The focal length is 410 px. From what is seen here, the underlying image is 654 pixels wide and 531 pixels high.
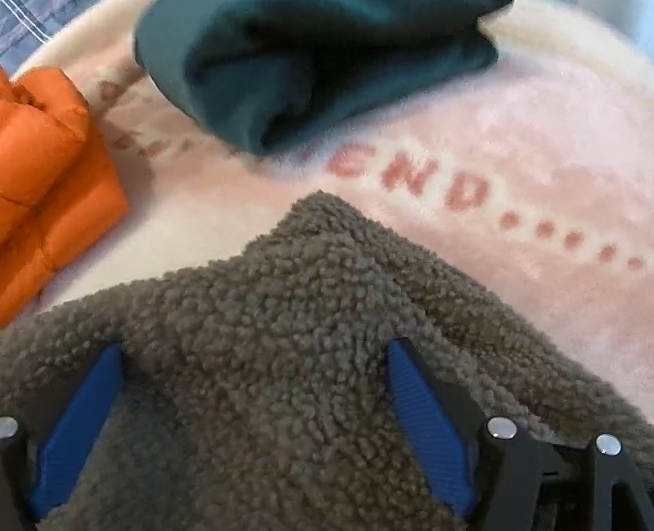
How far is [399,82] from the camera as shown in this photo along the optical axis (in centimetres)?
25.7

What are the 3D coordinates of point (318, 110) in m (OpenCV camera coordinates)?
(-0.003, -0.094, 0.239)

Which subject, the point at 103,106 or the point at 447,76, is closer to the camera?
the point at 447,76

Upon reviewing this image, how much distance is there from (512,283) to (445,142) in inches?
3.86

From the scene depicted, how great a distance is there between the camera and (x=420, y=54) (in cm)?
25.5

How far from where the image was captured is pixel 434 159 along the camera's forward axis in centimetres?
23.6

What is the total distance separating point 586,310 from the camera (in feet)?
0.61

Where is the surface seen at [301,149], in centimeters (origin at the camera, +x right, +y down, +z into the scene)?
(-1.5, -7.3, 25.4)

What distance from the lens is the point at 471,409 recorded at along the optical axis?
0.287ft

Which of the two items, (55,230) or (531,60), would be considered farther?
(531,60)

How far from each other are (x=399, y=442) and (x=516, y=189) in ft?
0.56

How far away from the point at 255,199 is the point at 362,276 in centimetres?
13.8

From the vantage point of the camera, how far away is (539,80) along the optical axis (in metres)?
0.27

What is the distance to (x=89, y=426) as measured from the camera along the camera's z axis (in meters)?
0.08

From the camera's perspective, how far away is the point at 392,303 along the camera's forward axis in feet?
0.39

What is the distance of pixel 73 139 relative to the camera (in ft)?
0.69

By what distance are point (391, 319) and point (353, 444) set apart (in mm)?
38

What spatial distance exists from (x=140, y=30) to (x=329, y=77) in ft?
0.76

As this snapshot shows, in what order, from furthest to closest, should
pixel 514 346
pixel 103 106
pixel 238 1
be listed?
1. pixel 103 106
2. pixel 238 1
3. pixel 514 346

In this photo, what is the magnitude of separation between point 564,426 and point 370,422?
0.230ft

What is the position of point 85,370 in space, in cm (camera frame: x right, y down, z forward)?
(-5.9, 2.8, 8.8)

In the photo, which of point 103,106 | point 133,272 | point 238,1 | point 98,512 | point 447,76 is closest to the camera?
point 98,512

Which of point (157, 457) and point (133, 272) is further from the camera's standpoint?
point (133, 272)
